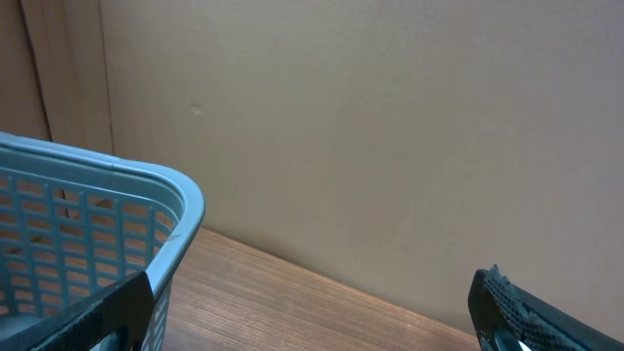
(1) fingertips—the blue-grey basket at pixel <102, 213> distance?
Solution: 0.319 metres
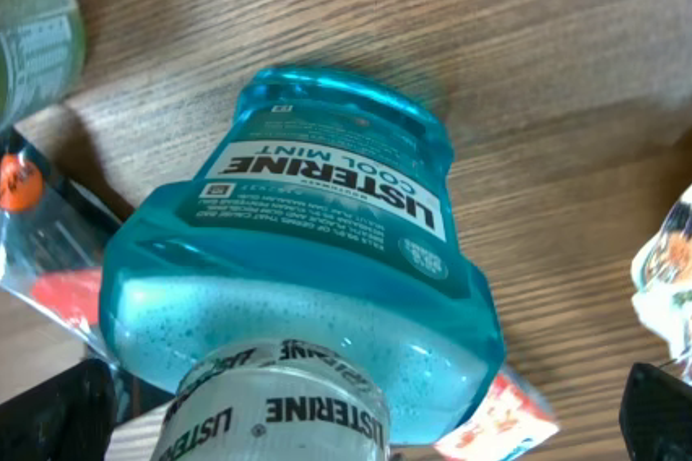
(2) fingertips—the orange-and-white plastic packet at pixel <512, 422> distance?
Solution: 0.177 metres
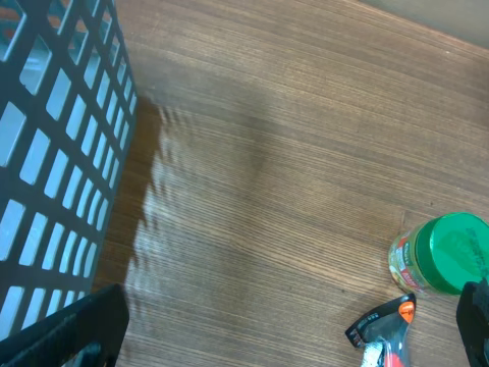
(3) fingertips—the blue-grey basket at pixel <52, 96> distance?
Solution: 0.165 metres
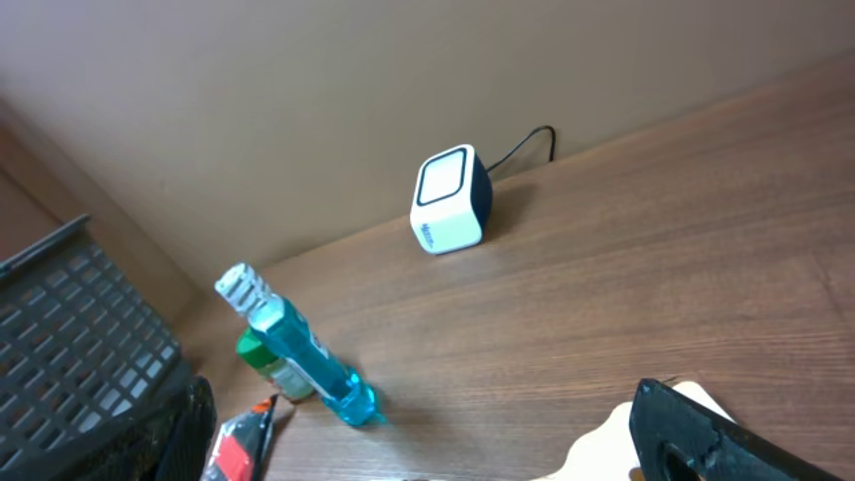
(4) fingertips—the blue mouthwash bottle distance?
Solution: 0.266 metres
